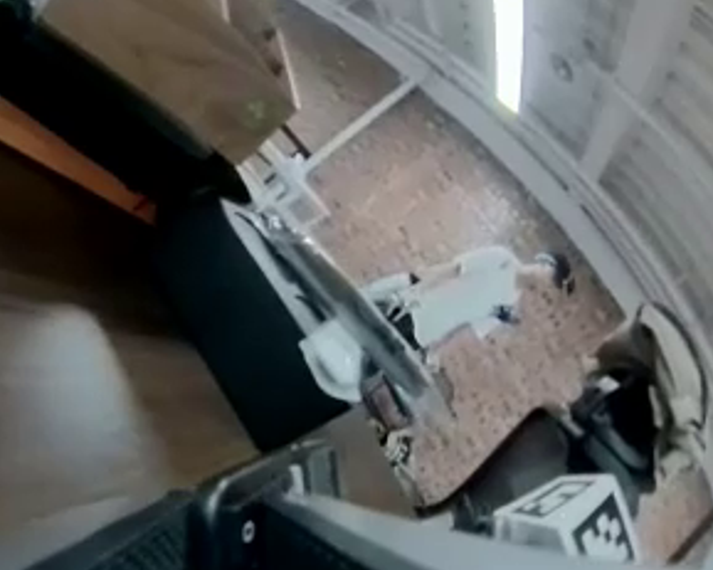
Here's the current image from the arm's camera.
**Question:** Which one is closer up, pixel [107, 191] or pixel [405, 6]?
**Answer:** pixel [107, 191]

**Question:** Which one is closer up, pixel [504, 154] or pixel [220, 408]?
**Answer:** pixel [220, 408]

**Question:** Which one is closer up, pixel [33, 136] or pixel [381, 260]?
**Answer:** pixel [33, 136]

